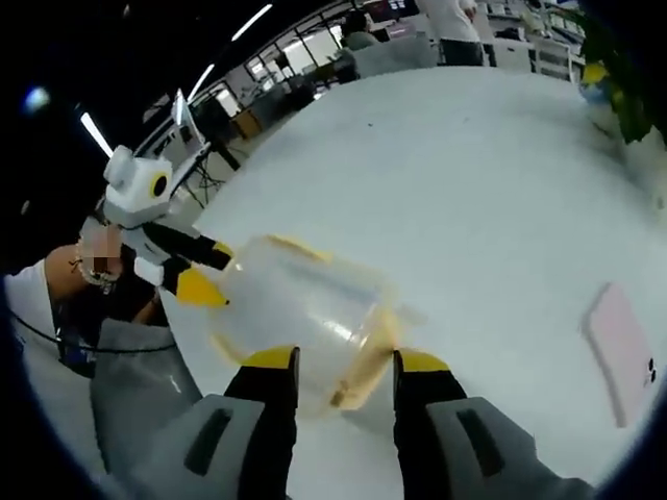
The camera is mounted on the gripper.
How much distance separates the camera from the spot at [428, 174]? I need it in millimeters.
I'd say 270 mm.
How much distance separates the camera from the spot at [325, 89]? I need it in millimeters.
I'd say 3799 mm.
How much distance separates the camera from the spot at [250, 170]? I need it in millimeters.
I'd say 604 mm.
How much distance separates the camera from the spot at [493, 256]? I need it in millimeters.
I'd say 174 mm.
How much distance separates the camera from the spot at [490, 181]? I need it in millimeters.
I'd say 220 mm.
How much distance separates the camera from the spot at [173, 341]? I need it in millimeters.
I'd say 338 mm.
